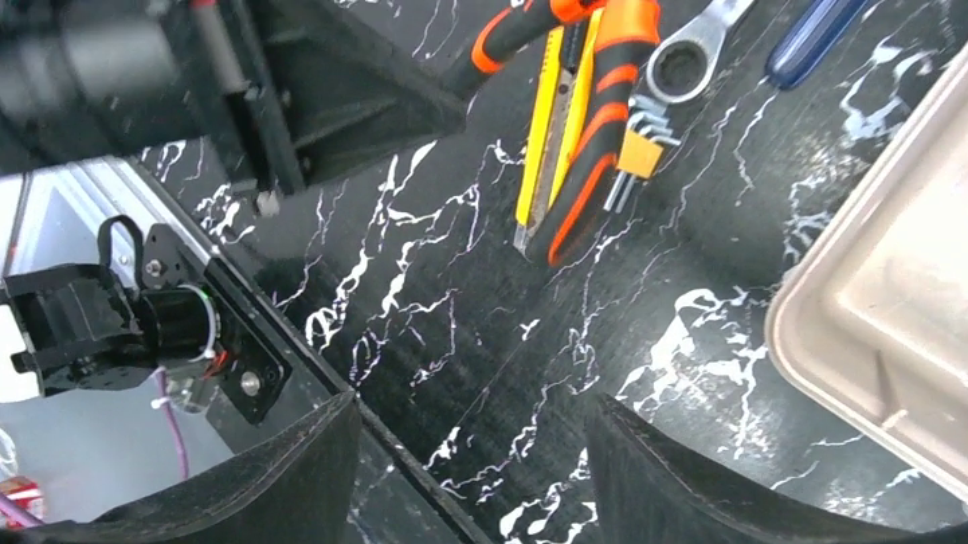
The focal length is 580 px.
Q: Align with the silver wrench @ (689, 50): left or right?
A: Right.
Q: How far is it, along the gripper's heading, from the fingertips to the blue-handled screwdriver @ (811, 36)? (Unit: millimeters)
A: Around 177 millimeters.
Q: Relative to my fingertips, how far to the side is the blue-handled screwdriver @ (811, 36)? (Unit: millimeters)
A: 150 millimeters right.
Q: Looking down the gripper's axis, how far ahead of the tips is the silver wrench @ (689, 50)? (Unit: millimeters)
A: Around 205 millimeters.
